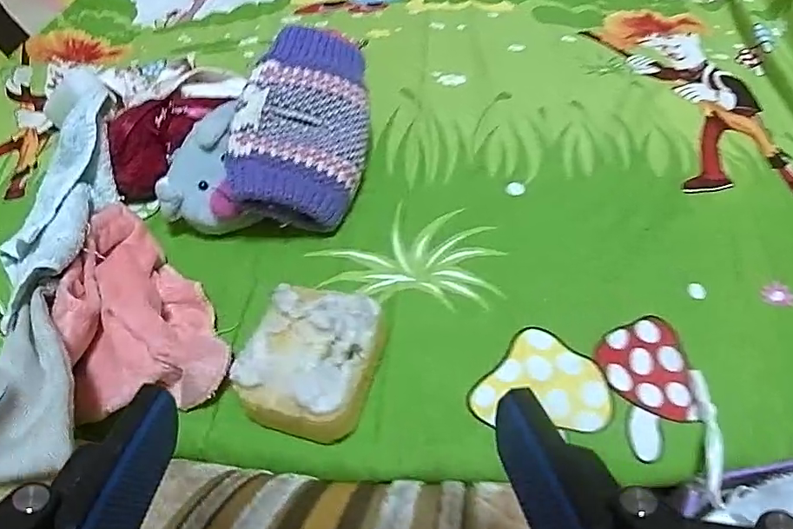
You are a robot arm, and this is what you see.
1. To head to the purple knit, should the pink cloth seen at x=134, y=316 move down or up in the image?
Up
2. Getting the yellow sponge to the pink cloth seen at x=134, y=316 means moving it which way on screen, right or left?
Left
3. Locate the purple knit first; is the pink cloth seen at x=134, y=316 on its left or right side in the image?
Left
